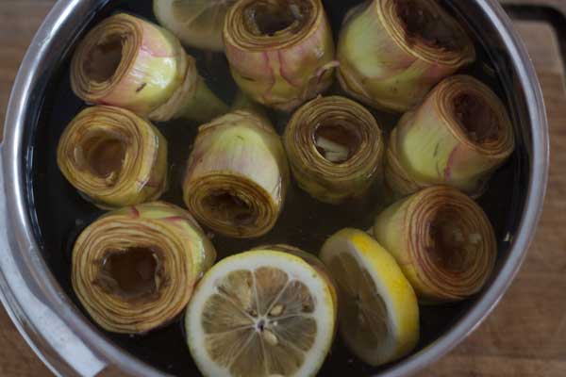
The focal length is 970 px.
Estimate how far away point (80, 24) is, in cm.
43.0
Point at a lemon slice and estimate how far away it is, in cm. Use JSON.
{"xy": [372, 298], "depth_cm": 38.1}
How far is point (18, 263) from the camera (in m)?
0.395
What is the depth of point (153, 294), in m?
0.378
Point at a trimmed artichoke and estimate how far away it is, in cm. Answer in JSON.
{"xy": [141, 72], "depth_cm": 39.5}
